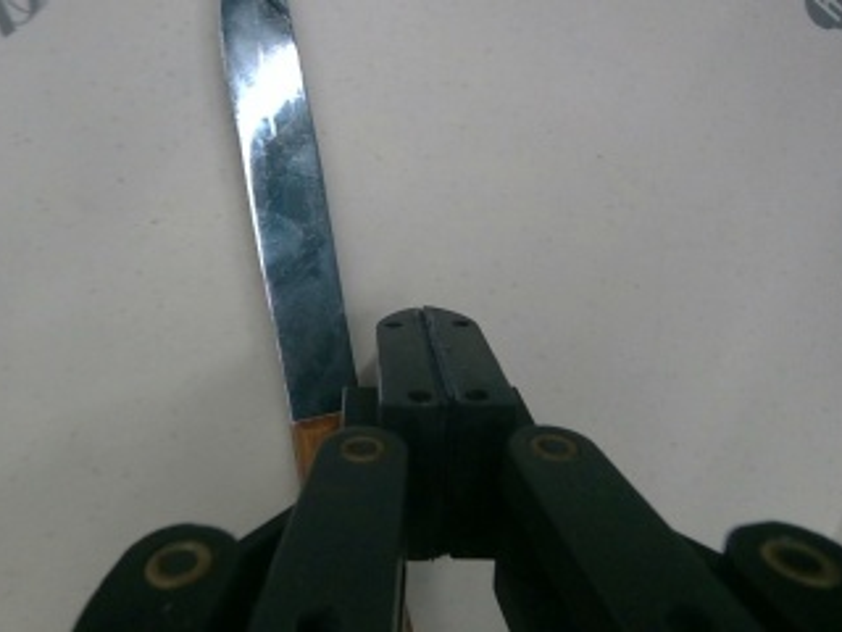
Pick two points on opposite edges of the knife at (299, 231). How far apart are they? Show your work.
Actual size ~ 1.8 cm
Opposite edges: (255, 239), (330, 226)
Size in pixels = sqrt((330 - 255)**2 + (239 - 226)**2) = 76 px
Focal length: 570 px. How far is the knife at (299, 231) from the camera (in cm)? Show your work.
Depth = focal length * actual size / size in pixels = 570 * 1.8 / 76 = 13.5 cm
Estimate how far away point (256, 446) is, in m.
0.137
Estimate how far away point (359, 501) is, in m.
0.065
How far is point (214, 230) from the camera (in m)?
0.136
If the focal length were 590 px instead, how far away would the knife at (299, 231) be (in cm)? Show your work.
Depth = focal length * actual size / size in pixels = 590 * 1.8 / 76 = 14.0 cm
